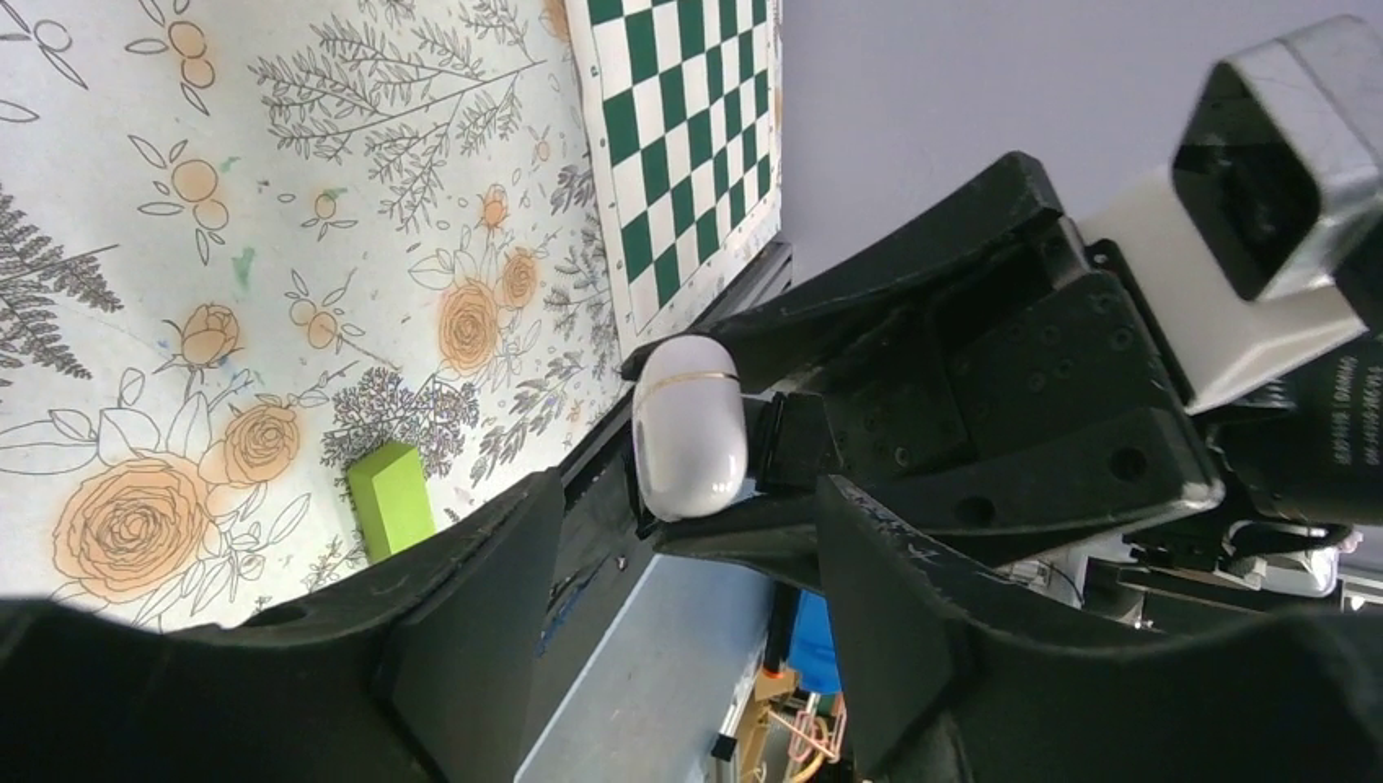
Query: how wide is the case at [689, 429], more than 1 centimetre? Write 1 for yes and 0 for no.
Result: 1
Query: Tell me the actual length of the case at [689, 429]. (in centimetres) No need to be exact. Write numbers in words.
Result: Four centimetres.
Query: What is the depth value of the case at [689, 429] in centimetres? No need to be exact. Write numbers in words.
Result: Sixteen centimetres.
